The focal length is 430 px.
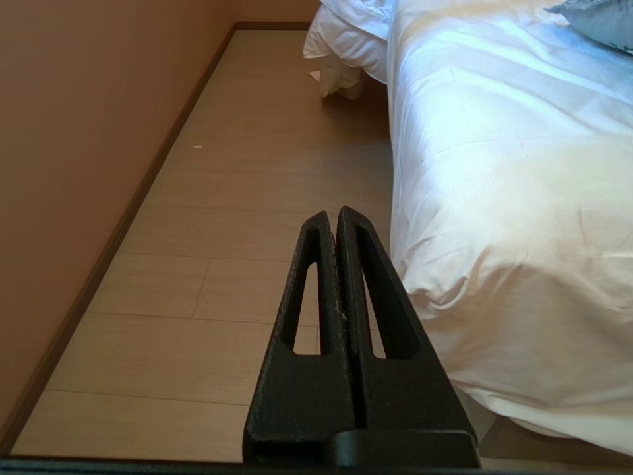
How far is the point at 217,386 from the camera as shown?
0.882 m

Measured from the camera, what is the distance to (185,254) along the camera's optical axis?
1153 mm

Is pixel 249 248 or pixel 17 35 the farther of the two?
pixel 249 248

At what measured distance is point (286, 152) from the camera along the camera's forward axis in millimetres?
1529

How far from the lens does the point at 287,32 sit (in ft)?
7.831

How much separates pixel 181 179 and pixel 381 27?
29.86 inches

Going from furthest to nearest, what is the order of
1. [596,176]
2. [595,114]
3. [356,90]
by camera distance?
[356,90], [595,114], [596,176]

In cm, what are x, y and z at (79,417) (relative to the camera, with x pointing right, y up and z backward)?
(-47.3, -36.0, -82.1)

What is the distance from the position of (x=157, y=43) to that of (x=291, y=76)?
2.414 ft

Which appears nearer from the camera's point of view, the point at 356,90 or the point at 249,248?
the point at 249,248

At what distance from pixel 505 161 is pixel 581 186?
0.076m

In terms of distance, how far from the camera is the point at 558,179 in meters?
0.447

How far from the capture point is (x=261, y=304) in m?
1.043

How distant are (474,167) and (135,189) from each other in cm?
105.5

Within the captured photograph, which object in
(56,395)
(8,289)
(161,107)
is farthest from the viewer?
(161,107)

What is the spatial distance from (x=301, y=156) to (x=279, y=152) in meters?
0.080

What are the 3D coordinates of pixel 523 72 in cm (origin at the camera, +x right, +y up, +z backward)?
(28.8, 23.0, -61.1)

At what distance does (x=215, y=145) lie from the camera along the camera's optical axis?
1544 mm

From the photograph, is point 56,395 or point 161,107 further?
point 161,107

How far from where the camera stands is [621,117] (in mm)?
517

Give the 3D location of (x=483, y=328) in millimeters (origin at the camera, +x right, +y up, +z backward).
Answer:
(178, -98, -464)

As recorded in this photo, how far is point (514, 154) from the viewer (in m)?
0.481

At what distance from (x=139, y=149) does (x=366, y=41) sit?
2.409 feet
